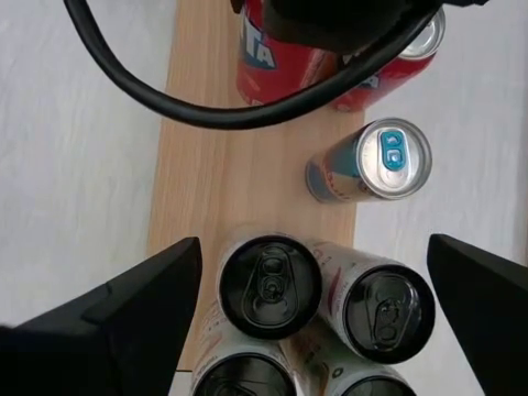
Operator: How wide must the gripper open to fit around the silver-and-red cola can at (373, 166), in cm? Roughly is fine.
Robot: 5 cm
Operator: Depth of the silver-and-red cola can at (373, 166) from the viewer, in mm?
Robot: 219 mm
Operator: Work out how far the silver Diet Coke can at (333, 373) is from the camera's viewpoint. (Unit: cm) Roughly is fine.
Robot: 20 cm
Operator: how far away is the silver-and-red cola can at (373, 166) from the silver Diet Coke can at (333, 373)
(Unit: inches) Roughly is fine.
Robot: 5 in
